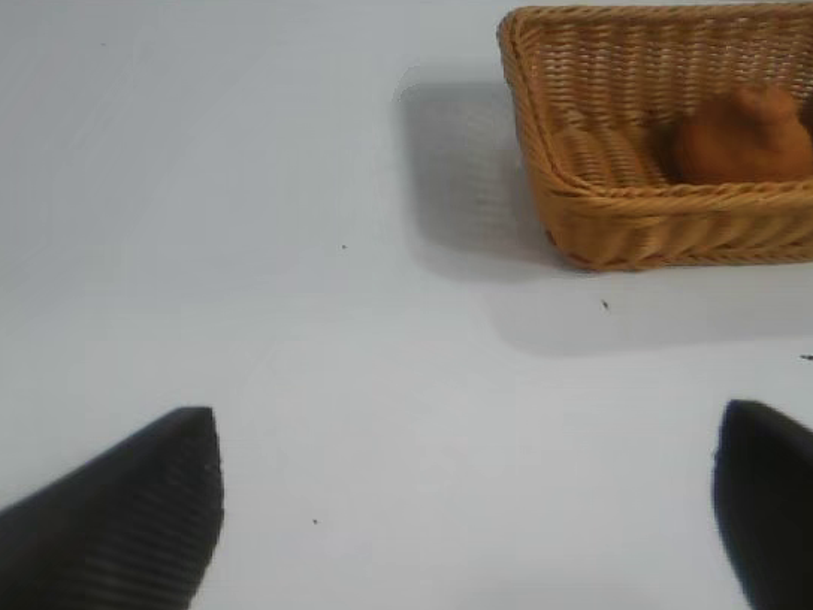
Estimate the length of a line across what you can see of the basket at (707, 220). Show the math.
True size ≈ 17.7 cm
Edge pixels: (720, 5), (726, 264)
Size in pixels = √((726 - 720)² + (264 - 5)²) = 259 px
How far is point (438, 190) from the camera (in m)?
0.519
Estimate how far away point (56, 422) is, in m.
0.391
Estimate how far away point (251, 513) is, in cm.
36.9
